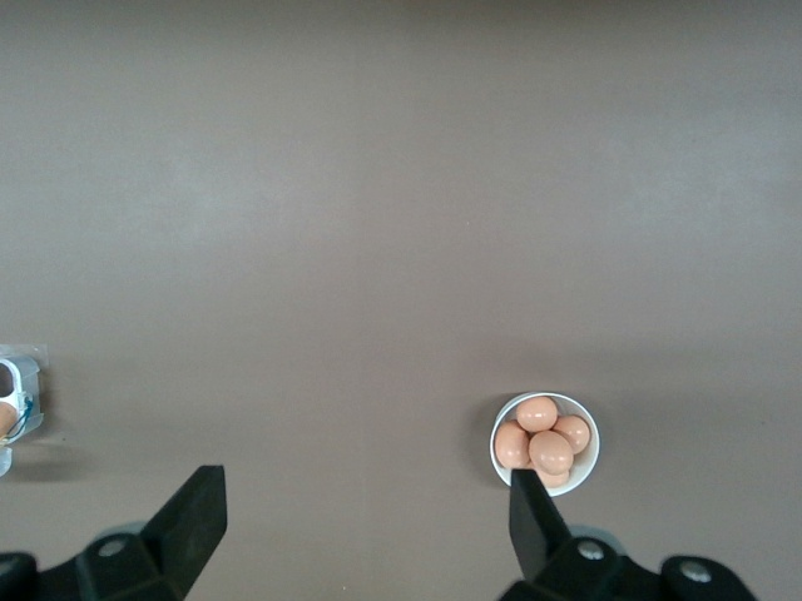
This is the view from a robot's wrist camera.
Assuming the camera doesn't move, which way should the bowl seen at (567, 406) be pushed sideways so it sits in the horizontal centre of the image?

left

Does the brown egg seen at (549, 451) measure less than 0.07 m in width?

yes

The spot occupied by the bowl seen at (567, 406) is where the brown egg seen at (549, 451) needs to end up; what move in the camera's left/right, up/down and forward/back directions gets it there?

right by 0.034 m / up by 0.037 m / forward by 0.047 m

